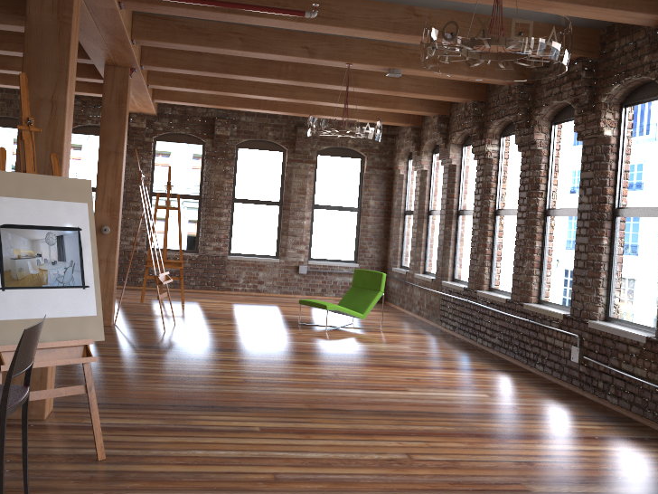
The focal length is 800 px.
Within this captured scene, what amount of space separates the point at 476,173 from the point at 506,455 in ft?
19.4

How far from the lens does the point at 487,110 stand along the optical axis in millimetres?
10162

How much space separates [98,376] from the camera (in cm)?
672

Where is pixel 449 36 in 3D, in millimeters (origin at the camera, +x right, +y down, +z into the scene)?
(609, -1061, 4008)

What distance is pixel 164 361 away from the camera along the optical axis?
760 centimetres

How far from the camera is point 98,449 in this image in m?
4.51

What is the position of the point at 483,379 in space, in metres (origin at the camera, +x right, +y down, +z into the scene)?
(1.50, 1.29, 7.79)

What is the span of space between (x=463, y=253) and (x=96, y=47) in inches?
224

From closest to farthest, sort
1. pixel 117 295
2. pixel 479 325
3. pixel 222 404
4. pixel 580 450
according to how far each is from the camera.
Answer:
pixel 580 450 → pixel 222 404 → pixel 479 325 → pixel 117 295

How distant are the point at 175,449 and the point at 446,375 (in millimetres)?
3721

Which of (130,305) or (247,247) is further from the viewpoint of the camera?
(247,247)

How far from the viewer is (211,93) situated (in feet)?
37.3

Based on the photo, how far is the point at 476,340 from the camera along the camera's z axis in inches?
400

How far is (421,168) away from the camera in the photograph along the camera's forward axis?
1316 cm

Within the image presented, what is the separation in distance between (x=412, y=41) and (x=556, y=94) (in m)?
1.87

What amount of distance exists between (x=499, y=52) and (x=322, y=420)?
9.35ft

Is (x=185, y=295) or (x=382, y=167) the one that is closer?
(x=185, y=295)

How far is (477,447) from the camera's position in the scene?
5311 mm

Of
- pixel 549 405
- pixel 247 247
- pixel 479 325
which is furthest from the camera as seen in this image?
pixel 247 247

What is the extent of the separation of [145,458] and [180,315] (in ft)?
21.5

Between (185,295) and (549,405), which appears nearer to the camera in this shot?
(549,405)

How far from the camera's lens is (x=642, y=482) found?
15.6 ft

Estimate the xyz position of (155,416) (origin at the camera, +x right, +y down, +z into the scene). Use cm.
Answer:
(-119, 116, 555)
